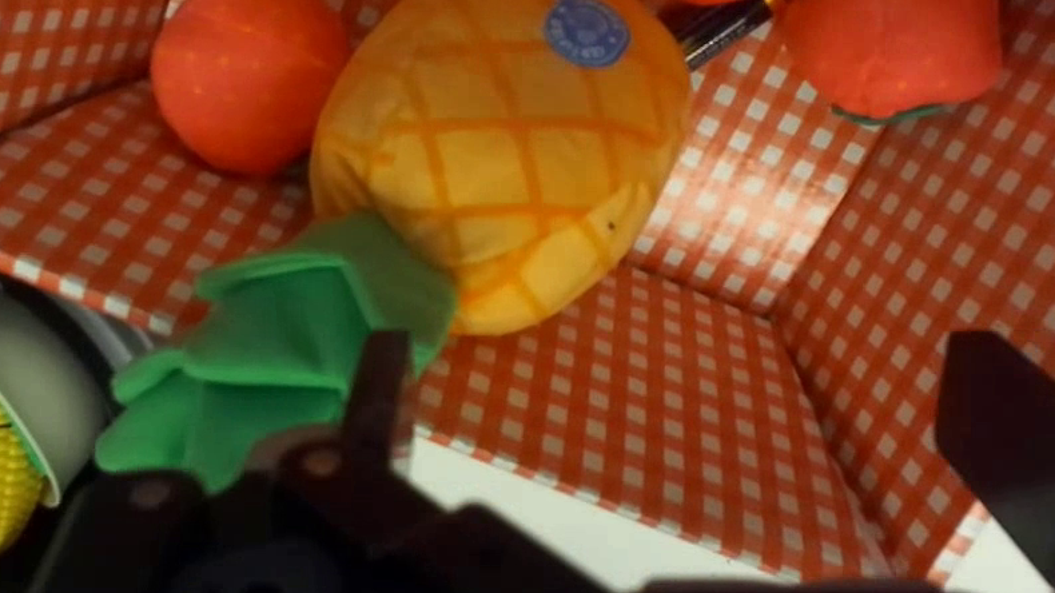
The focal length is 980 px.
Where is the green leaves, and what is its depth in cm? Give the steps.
Pixel: (265, 355)
Edge pixels: (95, 451), (422, 259)
Apparent size = √((422 - 95)² + (451 - 259)²) = 379 px
Real size ≈ 7.5 cm
Depth = focal length × real size / apparent size = 980 × 7.5 / 379 = 19.4 cm
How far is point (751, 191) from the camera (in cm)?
30.2
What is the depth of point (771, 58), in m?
0.29
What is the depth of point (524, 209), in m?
0.21
